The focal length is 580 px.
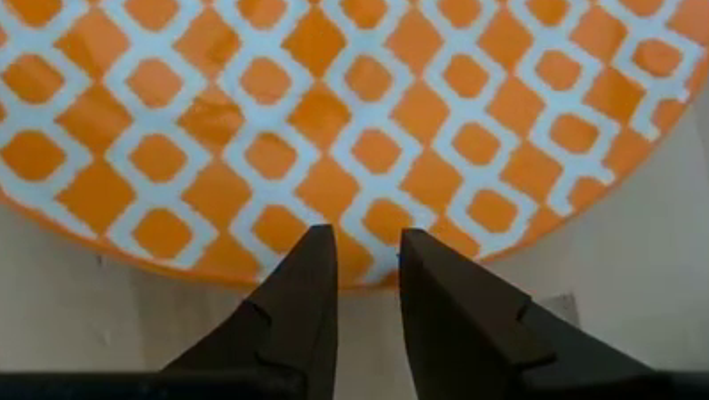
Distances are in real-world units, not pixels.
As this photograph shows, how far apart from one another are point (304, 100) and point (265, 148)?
1.3cm

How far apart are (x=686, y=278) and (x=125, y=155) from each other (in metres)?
0.143

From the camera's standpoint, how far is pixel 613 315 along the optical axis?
0.153 metres

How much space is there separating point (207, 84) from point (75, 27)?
28mm

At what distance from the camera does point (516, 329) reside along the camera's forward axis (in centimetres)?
7.0

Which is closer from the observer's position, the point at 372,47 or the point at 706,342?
the point at 372,47

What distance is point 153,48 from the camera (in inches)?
4.44

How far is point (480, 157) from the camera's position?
0.408 feet

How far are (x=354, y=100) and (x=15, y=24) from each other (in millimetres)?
69

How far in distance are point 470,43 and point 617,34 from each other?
3.4 cm

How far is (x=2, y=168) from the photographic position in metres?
0.096

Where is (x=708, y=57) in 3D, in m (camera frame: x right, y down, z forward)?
(0.079, -0.032, 0.130)

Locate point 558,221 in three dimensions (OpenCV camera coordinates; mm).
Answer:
(42, 4, 122)

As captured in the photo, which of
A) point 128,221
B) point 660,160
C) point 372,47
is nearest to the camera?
point 128,221

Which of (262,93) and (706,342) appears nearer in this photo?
(262,93)

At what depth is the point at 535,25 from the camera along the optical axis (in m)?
0.133

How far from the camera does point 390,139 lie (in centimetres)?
12.3

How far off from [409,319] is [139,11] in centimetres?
8.0

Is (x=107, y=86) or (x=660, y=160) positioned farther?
(x=660, y=160)

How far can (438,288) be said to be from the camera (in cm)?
8.2

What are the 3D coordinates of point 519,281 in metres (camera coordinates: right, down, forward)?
(0.040, 0.020, 0.146)

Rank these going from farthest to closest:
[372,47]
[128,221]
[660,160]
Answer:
[660,160], [372,47], [128,221]

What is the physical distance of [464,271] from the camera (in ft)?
0.285
